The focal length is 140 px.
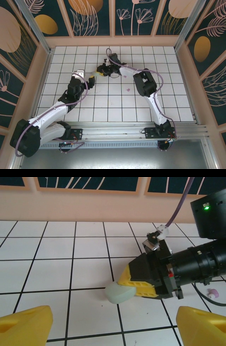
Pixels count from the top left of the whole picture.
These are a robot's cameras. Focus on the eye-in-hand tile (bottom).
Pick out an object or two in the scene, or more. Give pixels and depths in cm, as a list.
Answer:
- pale mint case [119, 294]: 24.3 cm
- tiled floor [85, 272]: 34.7 cm

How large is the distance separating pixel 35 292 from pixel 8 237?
0.770 ft

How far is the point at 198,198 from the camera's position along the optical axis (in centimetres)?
53.0

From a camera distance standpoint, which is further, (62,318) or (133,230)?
(133,230)

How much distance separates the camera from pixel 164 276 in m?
0.21

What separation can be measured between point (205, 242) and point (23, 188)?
630 mm

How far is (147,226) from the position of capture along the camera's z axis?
534 mm

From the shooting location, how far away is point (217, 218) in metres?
0.19

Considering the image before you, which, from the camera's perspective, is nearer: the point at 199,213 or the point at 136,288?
the point at 199,213

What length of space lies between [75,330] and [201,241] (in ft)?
1.64

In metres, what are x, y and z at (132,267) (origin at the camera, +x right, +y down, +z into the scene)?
(0.036, 0.009, 0.244)

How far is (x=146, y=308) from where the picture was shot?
29.3 centimetres

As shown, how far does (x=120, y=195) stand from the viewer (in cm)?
47.9

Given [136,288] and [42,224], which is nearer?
[136,288]

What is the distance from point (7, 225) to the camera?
45.7 cm

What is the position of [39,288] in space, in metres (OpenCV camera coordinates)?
(-0.158, 0.059, 0.302)

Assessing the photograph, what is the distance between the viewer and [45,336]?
78mm
